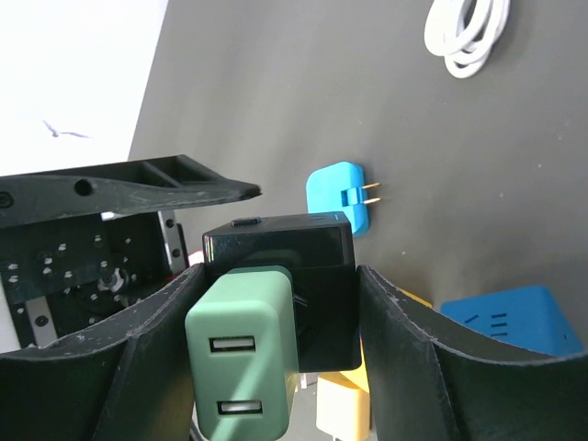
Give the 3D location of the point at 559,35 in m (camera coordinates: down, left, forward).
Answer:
(-0.116, -0.164, 0.220)

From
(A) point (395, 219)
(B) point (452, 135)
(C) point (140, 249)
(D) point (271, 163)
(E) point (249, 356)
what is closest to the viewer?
(E) point (249, 356)

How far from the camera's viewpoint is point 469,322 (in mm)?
197

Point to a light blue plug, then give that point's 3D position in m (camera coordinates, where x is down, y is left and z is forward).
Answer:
(340, 197), at (-0.022, -0.040, 0.310)

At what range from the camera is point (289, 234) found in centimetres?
13.5

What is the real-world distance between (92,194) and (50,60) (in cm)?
61.6

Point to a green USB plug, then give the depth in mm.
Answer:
[243, 363], 99 mm

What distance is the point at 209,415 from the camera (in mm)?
101

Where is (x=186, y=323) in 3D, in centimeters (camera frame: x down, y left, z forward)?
(2.8, 3.0, 10.0)

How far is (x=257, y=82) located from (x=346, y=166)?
0.19 m

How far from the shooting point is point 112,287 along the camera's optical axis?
21.0cm

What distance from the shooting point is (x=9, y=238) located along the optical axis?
0.17 meters

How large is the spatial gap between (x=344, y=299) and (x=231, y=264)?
0.149 feet

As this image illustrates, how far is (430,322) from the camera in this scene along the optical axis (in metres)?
0.09

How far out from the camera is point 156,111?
2.041ft

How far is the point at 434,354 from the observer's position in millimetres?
73

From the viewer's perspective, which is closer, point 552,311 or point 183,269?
point 552,311

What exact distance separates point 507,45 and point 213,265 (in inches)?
9.62

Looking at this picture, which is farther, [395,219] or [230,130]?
[230,130]
